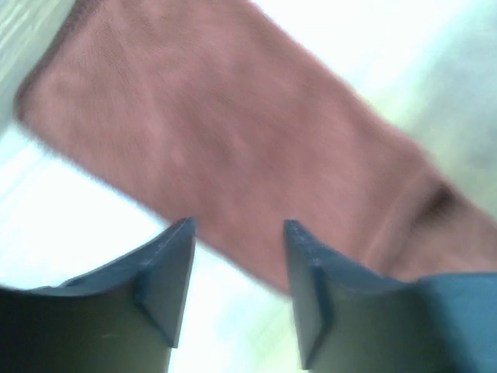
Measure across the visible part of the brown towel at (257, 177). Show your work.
Physical size ≈ 15.6 cm
Edges: (213, 246), (328, 70)
Apparent size = √((328 - 213)² + (246 - 70)²) = 210 px
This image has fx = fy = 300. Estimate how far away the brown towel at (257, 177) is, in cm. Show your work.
Distance from the camera = focal length · physical size / apparent size = 300 · 15.6 / 210 = 22.3 cm
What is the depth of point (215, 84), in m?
0.209
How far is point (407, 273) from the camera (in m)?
0.266
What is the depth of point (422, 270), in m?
0.271
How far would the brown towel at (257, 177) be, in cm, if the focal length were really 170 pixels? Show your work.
Distance from the camera = focal length · physical size / apparent size = 170 · 15.6 / 210 = 12.6 cm
